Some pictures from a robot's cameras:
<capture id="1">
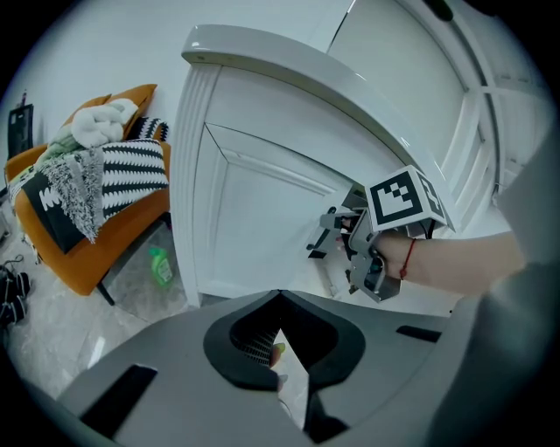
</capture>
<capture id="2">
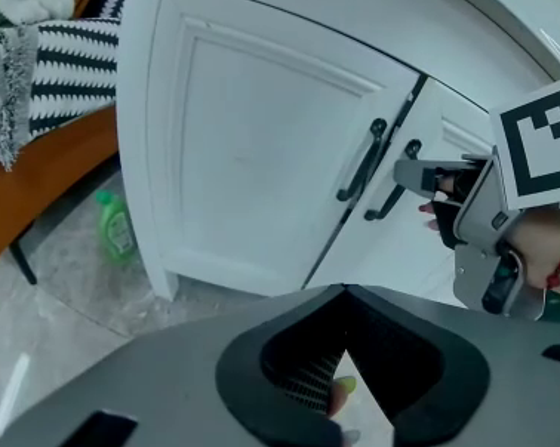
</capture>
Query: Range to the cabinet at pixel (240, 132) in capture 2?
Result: That's 25.5cm.
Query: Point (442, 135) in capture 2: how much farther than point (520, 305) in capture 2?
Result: About 10.3cm.
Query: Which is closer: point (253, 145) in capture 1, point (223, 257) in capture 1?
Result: That would be point (253, 145) in capture 1.
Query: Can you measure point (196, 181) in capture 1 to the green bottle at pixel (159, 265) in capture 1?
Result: I get 45.9cm.
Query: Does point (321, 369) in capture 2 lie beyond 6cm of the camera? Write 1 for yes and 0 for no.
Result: 1
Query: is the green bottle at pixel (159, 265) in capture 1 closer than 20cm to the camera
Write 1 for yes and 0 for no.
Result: 0
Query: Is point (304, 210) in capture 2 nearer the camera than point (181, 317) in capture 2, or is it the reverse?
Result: Point (304, 210) in capture 2 is in front.
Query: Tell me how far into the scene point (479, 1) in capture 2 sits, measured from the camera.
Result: Depth: 8.8cm.
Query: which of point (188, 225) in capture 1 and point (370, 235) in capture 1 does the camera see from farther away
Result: Point (188, 225) in capture 1 lies farther out.
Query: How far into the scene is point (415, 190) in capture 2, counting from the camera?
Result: Depth: 16.5cm.
